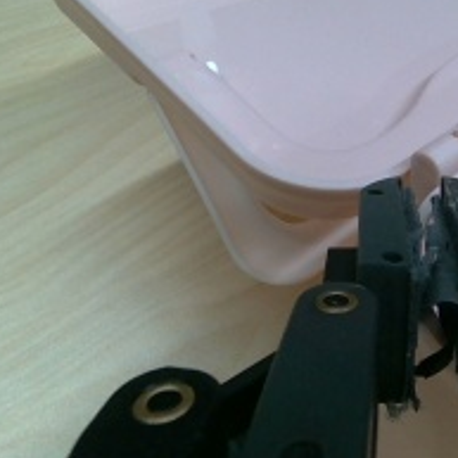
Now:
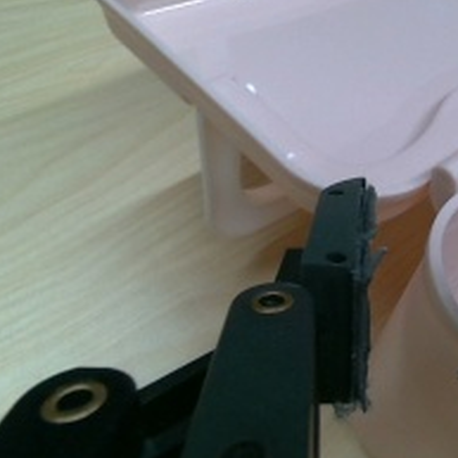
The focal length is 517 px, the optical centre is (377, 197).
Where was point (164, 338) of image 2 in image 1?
[135, 357]
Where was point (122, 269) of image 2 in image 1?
[86, 282]
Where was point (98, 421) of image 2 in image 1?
on the gripper
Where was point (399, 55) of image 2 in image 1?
[385, 34]
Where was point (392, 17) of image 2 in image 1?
out of view
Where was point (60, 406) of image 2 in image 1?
on the gripper
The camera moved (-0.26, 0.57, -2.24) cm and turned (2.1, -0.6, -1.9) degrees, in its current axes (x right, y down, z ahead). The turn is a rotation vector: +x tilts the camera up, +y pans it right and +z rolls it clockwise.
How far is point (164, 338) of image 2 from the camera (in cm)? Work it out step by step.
Match in image 1: (135, 357)
Lens distortion: small
With the camera's turn undone = (135, 357) rotated by (-2.1, 0.6, 1.9) degrees = (133, 369)
Shift in x = 133 − 164 = -31 px
Pixels from centre = 133 − 377 = -244 px
Depth = (focal length × move right − pixels from centre × move ahead) / shift = (517 × (-0.26) − (-244) × (-2.24)) / (-31) = (-134.42 − 546.56) / (-31) = -680.98 / (-31) = 22.0 cm
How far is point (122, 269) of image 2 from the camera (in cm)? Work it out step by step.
Match in image 1: (86, 282)
Lens distortion: small
With the camera's turn undone = (86, 282) rotated by (-2.1, 0.6, 1.9) degrees = (88, 291)
Shift in x = 88 − 122 = -34 px
Pixels from centre = 88 − 377 = -289 px
Depth = (focal length × move right − pixels from centre × move ahead) / shift = (517 × (-0.26) − (-289) × (-2.24)) / (-34) = (-134.42 − 647.36) / (-34) = -781.78 / (-34) = 23.0 cm
